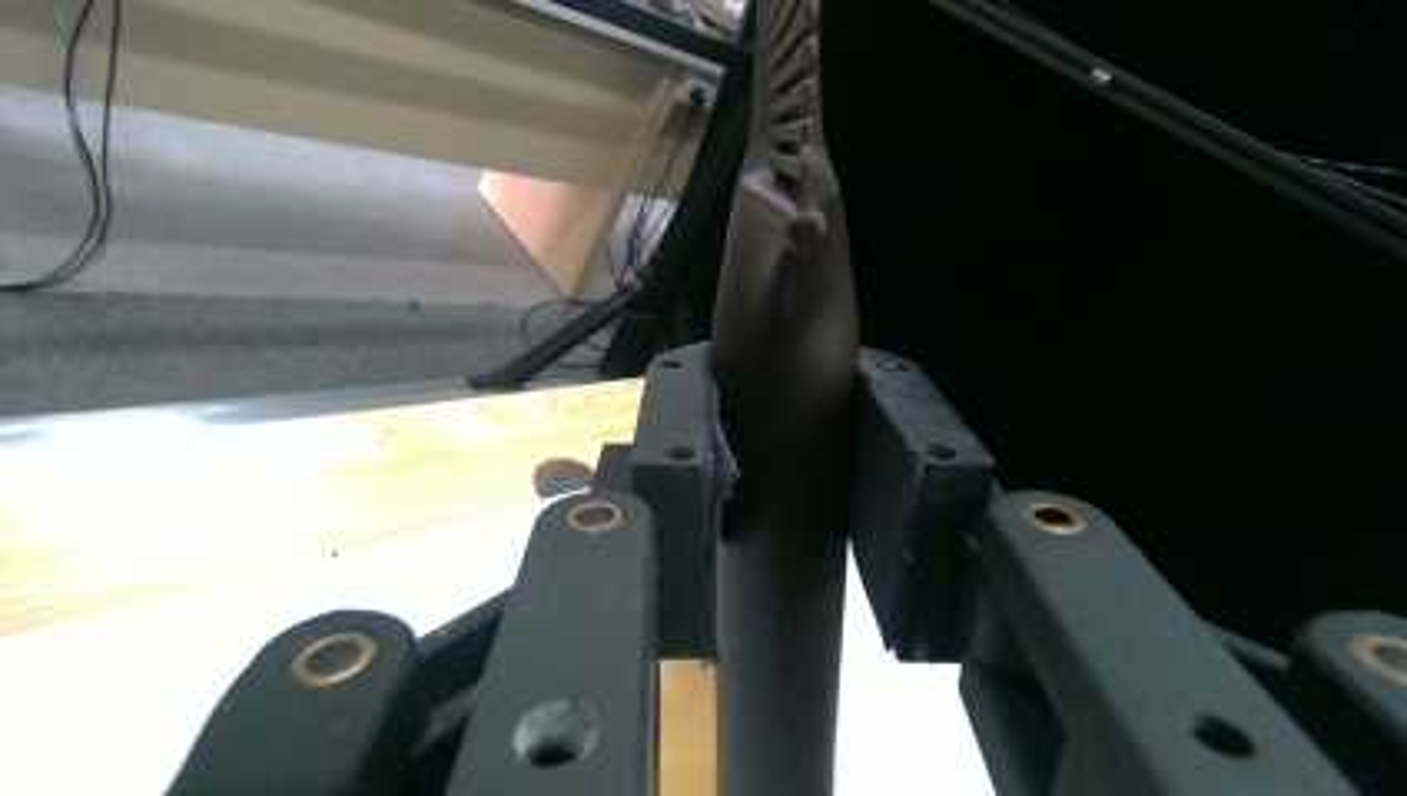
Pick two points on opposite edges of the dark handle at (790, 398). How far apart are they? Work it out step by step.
True size ≈ 1.7 cm
Opposite edges: (725, 398), (854, 398)
Size in the image = 854 − 725 = 129 px
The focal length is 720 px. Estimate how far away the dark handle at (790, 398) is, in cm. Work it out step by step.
Distance from the camera = focal length × true size / size in the image = 720 × 1.7 / 129 = 9.5 cm
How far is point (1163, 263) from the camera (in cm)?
100.3
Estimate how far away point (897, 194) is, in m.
1.262
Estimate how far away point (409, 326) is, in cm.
154.4
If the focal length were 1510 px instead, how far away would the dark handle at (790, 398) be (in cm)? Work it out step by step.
Distance from the camera = focal length × true size / size in the image = 1510 × 1.7 / 129 = 19.9 cm
